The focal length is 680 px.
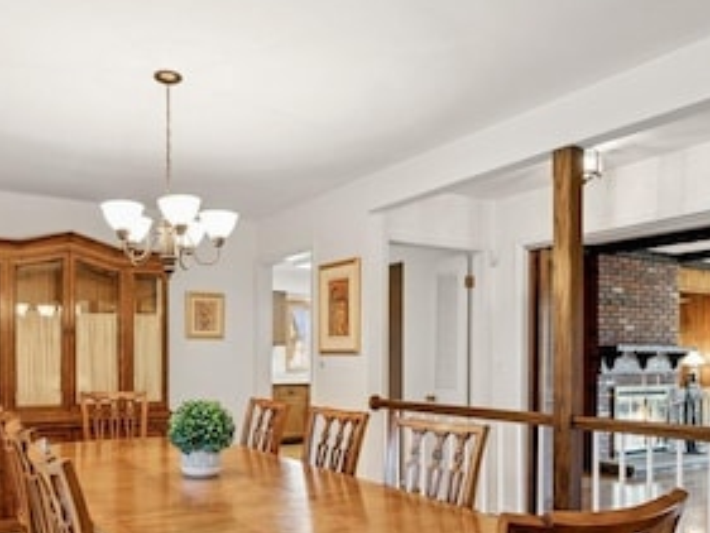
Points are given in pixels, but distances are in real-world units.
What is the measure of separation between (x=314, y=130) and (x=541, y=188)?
1955 millimetres

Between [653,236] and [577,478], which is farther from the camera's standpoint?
[653,236]

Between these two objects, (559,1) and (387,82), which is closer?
(559,1)

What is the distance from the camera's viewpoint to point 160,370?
513 cm

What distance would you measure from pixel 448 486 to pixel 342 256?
276 centimetres

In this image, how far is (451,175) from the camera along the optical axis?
4078 millimetres

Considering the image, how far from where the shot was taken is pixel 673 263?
7727 mm

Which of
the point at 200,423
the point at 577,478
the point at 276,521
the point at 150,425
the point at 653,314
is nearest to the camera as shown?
the point at 276,521

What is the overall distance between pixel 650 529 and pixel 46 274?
4.56 meters

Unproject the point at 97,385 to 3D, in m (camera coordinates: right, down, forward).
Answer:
(-1.94, 0.90, 4.82)

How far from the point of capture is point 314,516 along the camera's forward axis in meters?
1.95

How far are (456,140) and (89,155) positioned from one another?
2.19 meters

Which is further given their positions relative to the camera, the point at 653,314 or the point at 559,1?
the point at 653,314

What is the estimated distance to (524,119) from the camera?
3643 mm

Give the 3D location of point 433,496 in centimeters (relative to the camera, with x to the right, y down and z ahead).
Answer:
(29, 88, 249)

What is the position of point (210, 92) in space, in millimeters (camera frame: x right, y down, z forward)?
(-693, -792, 3274)

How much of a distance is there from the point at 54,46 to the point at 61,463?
1926 millimetres

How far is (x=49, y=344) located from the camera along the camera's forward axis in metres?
4.67

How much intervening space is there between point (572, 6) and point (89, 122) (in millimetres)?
2364

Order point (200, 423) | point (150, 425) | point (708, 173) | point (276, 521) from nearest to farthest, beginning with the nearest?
point (276, 521) < point (200, 423) < point (708, 173) < point (150, 425)

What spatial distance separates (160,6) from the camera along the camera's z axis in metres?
2.50

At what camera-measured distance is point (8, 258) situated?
4592 millimetres

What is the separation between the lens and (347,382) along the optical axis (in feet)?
15.8
